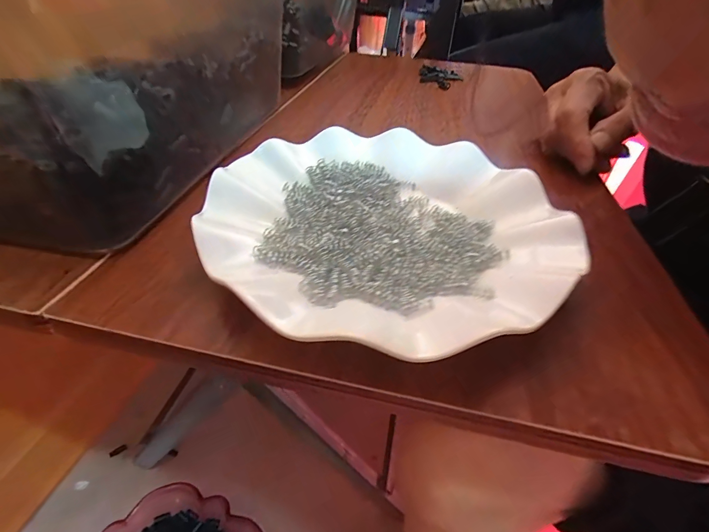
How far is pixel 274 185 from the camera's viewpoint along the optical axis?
217 millimetres

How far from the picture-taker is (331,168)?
232 millimetres

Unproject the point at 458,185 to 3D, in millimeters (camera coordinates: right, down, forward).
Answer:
(68, -52, 229)

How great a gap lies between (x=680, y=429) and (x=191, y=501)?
55.7 centimetres

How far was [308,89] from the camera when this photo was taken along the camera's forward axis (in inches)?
16.55

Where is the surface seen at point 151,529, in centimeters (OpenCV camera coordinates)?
(-26.5, 34.3, 45.9)

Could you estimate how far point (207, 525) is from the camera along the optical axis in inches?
18.28

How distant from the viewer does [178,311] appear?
153 mm

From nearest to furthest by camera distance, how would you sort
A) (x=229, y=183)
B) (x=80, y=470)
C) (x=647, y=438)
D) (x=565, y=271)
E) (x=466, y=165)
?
(x=647, y=438) → (x=565, y=271) → (x=229, y=183) → (x=466, y=165) → (x=80, y=470)

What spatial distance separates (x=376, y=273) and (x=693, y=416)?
127 millimetres

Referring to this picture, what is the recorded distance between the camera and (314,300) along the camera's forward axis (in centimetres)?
14.6

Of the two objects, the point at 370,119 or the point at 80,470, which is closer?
the point at 370,119

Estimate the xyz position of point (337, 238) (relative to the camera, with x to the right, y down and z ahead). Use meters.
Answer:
(-0.009, -0.014, 0.180)

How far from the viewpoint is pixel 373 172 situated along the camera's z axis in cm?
23.8

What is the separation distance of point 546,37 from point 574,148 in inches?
20.44

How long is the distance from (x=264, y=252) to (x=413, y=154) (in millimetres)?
137

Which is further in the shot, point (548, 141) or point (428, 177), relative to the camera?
point (548, 141)

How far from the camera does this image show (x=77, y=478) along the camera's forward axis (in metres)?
0.565

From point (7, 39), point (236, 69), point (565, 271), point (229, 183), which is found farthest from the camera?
point (7, 39)

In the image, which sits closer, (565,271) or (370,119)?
(565,271)

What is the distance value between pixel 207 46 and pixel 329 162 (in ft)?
1.341

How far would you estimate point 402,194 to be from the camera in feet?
0.744

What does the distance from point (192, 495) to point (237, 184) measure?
1.586 ft
